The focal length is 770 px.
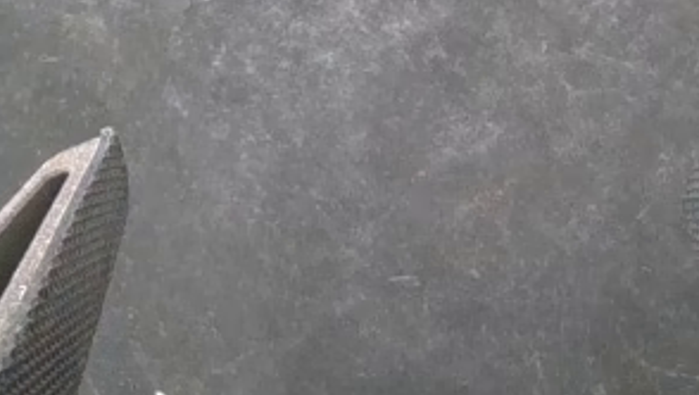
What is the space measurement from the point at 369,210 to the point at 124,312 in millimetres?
83

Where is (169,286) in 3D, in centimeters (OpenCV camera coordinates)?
(-5.5, 2.7, 23.7)

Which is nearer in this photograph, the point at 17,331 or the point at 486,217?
the point at 17,331

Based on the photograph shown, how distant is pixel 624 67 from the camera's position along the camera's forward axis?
0.22m

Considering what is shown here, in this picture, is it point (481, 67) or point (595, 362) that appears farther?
point (481, 67)

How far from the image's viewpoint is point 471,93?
228mm

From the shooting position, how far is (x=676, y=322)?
20.0 cm

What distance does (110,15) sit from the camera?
0.27 metres

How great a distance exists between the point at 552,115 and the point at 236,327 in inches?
4.36

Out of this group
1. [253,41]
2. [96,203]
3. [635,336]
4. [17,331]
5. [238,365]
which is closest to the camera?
[17,331]

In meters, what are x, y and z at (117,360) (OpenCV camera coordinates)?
(-0.071, 0.050, 0.236)

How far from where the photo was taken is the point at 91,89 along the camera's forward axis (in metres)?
0.26

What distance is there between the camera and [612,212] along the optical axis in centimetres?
21.1

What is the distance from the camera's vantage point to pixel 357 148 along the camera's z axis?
0.764ft

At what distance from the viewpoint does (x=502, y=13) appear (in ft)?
0.76

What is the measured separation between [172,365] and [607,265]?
12.9 cm

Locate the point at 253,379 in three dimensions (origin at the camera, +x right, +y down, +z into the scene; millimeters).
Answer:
(-28, 53, 224)

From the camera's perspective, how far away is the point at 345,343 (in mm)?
220

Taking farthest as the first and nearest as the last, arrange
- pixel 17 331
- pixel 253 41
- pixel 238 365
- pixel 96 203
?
pixel 253 41 → pixel 238 365 → pixel 96 203 → pixel 17 331

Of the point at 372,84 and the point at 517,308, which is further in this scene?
the point at 372,84

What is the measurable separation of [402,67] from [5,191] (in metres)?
0.14

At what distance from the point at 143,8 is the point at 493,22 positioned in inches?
4.67

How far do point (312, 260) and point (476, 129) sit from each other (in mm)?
61
